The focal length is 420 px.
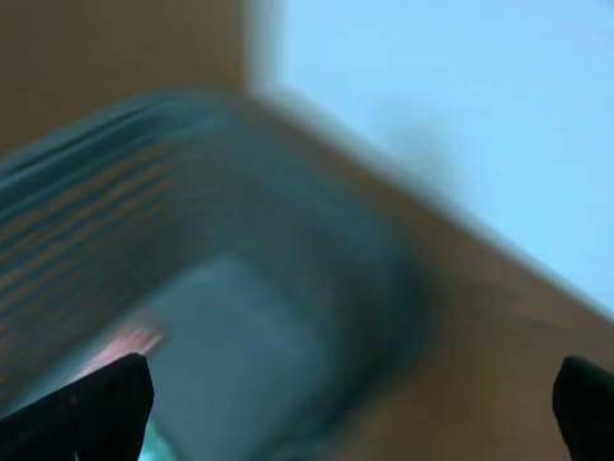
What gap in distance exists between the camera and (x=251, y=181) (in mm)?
409

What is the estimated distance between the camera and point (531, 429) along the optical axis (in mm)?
494

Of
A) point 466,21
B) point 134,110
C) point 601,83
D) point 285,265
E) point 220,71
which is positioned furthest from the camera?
point 220,71

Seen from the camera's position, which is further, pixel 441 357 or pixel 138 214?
pixel 441 357

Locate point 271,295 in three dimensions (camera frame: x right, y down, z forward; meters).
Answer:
(-0.045, 0.085, 0.558)

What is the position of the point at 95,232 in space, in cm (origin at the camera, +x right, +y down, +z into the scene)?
(-20.7, 0.2, 43.0)

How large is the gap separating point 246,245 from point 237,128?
0.798ft

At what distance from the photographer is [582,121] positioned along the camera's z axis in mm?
445

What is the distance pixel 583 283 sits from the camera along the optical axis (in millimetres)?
593

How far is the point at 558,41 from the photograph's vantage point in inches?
16.20

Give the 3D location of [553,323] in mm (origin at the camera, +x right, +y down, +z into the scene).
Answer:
(357, 135, 566)

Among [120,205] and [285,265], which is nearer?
[120,205]

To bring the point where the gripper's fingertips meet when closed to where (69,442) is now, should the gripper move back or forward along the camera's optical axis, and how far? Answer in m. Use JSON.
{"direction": "back", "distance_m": 0.018}

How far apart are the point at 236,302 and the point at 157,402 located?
0.14m

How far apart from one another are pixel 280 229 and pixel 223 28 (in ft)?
1.06

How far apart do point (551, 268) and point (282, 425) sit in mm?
461

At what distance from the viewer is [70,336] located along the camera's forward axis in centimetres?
48.8

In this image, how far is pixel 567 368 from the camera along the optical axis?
0.284 feet

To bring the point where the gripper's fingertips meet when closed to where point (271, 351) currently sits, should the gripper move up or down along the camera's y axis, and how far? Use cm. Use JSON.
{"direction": "down", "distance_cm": 11.6}

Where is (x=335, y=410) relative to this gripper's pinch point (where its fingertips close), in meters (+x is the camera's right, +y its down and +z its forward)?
(0.026, 0.181, 0.398)

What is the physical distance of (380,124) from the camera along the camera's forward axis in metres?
0.67

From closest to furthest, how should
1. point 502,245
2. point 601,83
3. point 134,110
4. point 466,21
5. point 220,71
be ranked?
point 134,110 → point 601,83 → point 466,21 → point 502,245 → point 220,71

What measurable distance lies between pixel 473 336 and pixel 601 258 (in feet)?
0.70

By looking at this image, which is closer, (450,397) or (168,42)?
(450,397)

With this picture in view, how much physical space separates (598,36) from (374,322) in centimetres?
41.1

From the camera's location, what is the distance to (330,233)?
0.62m

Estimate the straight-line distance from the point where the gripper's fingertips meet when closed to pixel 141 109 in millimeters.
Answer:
320
